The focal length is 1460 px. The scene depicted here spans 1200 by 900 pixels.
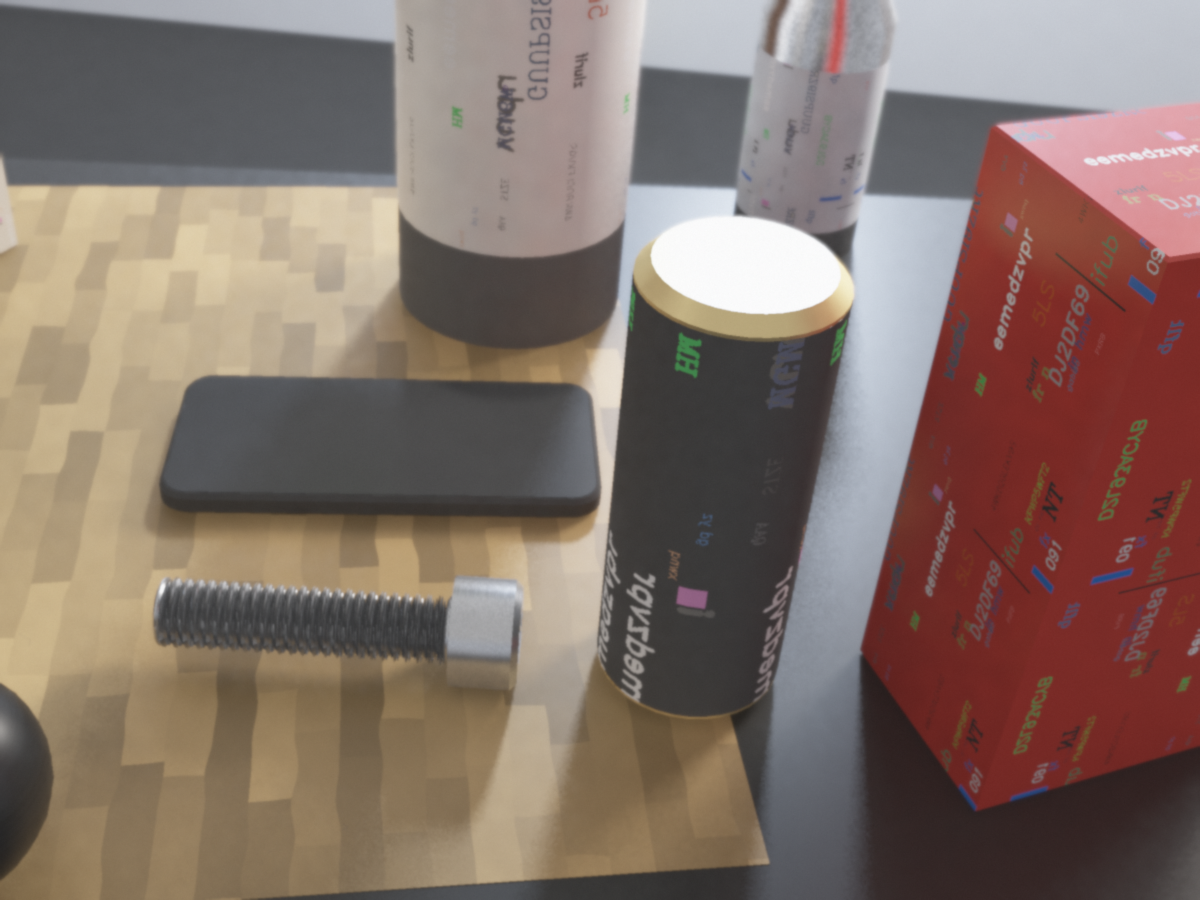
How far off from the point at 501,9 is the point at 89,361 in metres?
0.196

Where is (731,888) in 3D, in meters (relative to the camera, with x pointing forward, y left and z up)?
(0.366, -0.033, -0.110)

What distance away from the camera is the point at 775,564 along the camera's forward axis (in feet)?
1.235

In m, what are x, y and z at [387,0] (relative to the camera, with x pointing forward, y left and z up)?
(2.884, 0.420, 0.889)

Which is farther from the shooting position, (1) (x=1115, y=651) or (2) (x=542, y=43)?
(2) (x=542, y=43)

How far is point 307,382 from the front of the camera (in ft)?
1.678

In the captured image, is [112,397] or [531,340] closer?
[112,397]

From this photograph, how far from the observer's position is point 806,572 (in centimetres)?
46.3

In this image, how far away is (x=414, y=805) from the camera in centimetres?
37.9

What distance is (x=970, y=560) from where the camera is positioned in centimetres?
37.2

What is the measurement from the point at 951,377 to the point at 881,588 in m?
0.078

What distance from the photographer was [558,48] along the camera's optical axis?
19.00 inches

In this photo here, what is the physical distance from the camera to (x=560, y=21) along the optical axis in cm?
47.7

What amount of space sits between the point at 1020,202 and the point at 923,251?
0.313 metres

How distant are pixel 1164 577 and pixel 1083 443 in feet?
0.185

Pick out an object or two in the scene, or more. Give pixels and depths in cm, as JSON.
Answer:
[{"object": "can", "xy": [716, 459], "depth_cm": 34.9}]

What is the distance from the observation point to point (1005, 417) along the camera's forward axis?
13.67 inches

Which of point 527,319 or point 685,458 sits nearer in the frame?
point 685,458
